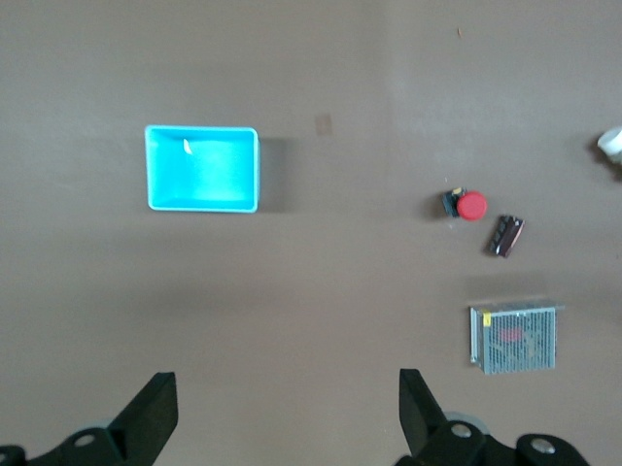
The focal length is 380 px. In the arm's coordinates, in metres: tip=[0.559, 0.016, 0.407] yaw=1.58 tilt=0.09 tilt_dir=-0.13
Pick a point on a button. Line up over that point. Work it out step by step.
Button: at (468, 204)
Where the gripper would land: (310, 229)
Error right in the picture ≈ 0.209 m
Error up in the picture ≈ 0.041 m
Picture right, in the arm's axes = (cos(yaw), sin(yaw)) = (cos(1.58), sin(1.58)) = (-0.009, 1.000)
Picture up, in the arm's axes = (-sin(yaw), cos(yaw)) = (-1.000, -0.009)
Move = error right × picture right + error up × picture up = 0.209 × (-0.009, 1.000) + 0.041 × (-1.000, -0.009) = (-0.043, 0.209) m
Target = tip + move = (0.559, 0.016) + (-0.043, 0.209) = (0.516, 0.225) m
Length of the move = √((-0.043)² + 0.209²) = 0.213 m
Already lined up (within 0.02 m)? 0.213 ≥ 0.02, so no
